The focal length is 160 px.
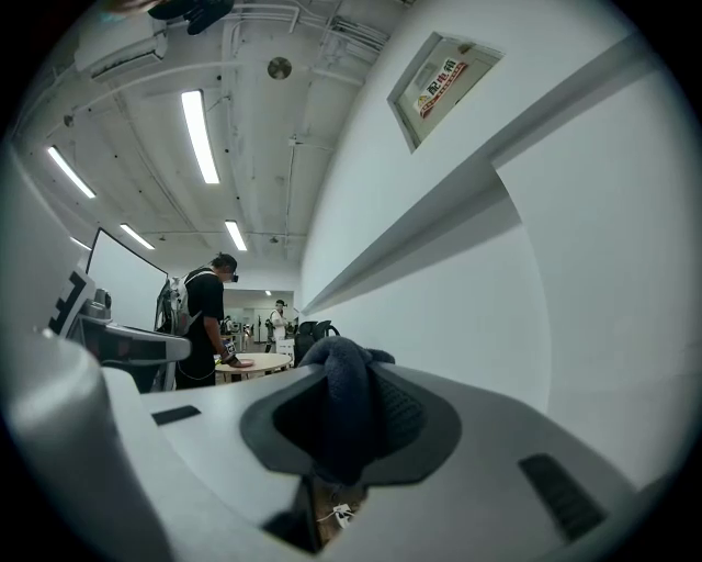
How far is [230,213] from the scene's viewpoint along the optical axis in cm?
276.3

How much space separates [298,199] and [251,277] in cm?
292.7

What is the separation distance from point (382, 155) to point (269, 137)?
1.846 m

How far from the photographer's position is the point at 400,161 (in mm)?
541

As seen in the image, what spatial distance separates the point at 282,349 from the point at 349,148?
371.7 cm

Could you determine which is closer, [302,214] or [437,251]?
[437,251]

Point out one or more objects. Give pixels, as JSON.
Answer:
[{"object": "dark blue cloth", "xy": [335, 405]}]

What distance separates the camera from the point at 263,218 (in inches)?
120.34

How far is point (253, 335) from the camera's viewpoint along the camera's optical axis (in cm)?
406.3

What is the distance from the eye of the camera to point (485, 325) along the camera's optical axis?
40.6 cm

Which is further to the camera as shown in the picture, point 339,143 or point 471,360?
point 339,143

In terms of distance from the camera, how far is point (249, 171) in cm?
194.0

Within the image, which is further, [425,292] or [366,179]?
[366,179]

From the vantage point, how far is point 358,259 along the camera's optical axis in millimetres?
933

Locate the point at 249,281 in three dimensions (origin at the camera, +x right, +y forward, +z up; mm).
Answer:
(-2982, 4215, 19)

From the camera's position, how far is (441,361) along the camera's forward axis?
545mm

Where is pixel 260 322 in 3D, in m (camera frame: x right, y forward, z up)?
(-2.639, 4.188, -1.115)

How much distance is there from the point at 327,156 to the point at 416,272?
6.499 feet
